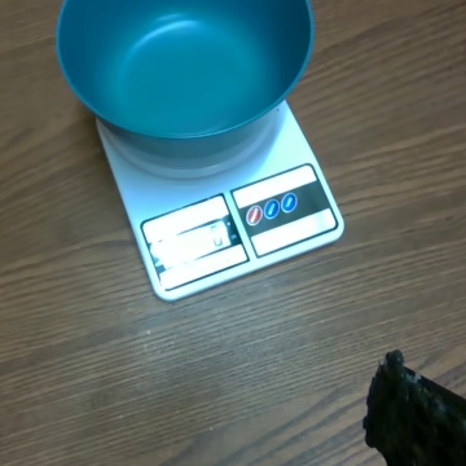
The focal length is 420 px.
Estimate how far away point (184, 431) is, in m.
0.29
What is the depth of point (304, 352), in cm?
30.4
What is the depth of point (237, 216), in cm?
31.7
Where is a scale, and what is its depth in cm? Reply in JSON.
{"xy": [232, 207], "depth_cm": 31.8}
